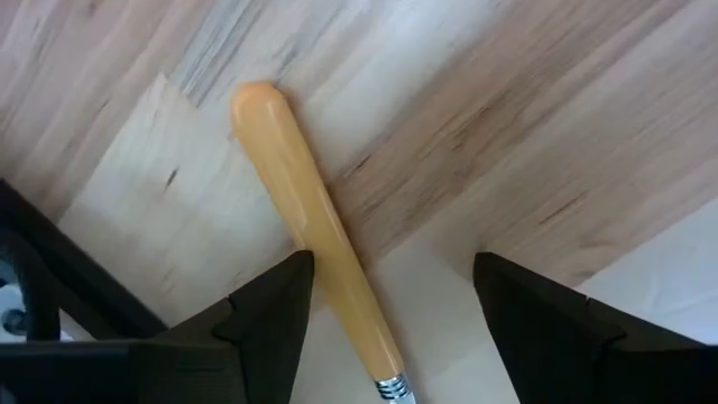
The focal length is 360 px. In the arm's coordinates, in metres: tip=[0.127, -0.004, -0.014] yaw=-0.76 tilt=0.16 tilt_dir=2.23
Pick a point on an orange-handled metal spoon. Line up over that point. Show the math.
Orange-handled metal spoon: at (265, 128)
Going straight down, the gripper lands at: (396, 267)
Offset right in the image ≈ -0.034 m
Offset up in the image ≈ 0.043 m
Image right, in the arm's axes = (cos(yaw), sin(yaw)) = (cos(-0.76), sin(-0.76)) = (0.725, -0.689)
Image up, in the arm's axes = (-sin(yaw), cos(yaw)) = (0.689, 0.725)
Move = offset right · image right + offset up · image up = -0.034 · (0.725, -0.689) + 0.043 · (0.689, 0.725) = (0.005, 0.055) m
Goal = tip + move = (0.127, -0.004) + (0.005, 0.055) = (0.132, 0.051) m
Distance to move = √(0.005² + 0.055²) = 0.055 m
Already lined up (within 0.02 m)? 0.055 ≥ 0.02, so no
